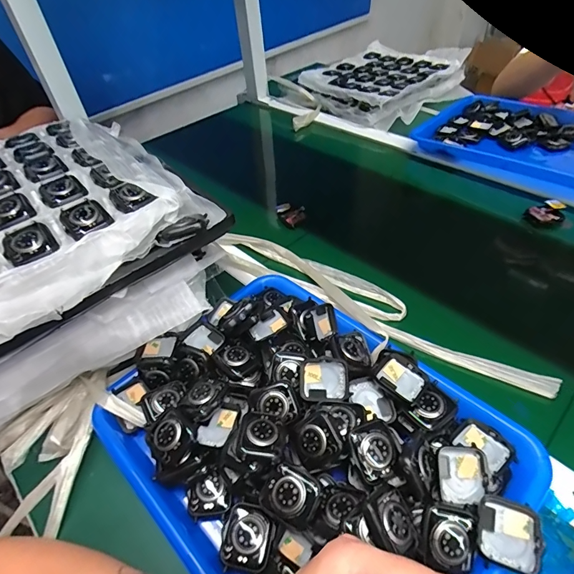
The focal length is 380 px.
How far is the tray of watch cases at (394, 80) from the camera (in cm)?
91.2
